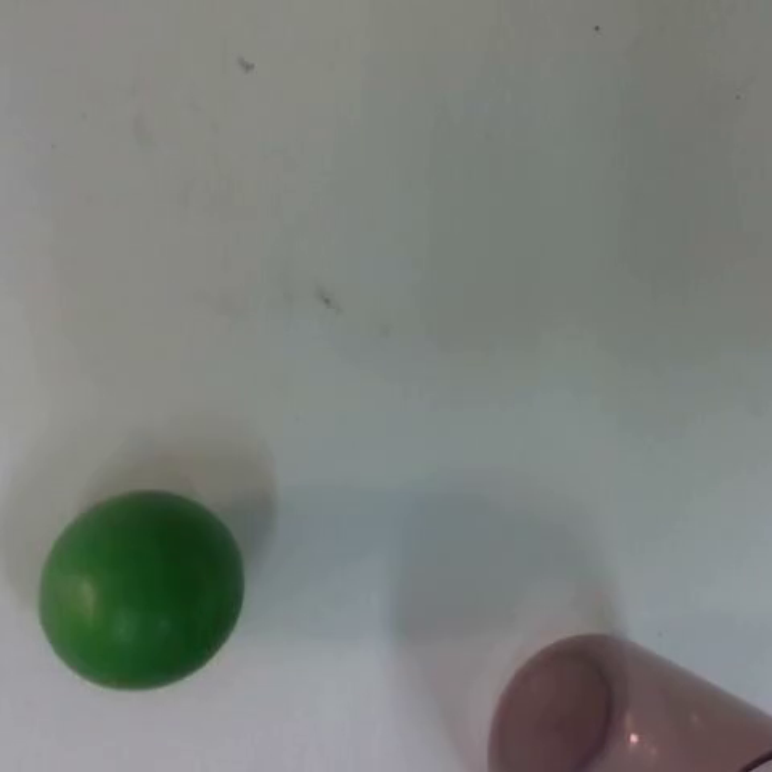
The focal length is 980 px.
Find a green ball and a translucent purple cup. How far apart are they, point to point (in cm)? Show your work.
Green ball: at (142, 591), depth ≈ 20.7 cm
Translucent purple cup: at (620, 708), depth ≈ 27.9 cm
Offset in the image plane ≈ 11.6 cm
Depth offset = 27.9 - 20.7 = 7.2 cm
Straight-line distance = sqrt(offset in the image plane^2 + depth offset^2) = sqrt(11.6^2 + 7.2^2) = 13.7 cm
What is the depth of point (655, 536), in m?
0.32
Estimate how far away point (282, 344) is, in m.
0.25
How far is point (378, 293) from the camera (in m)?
0.26
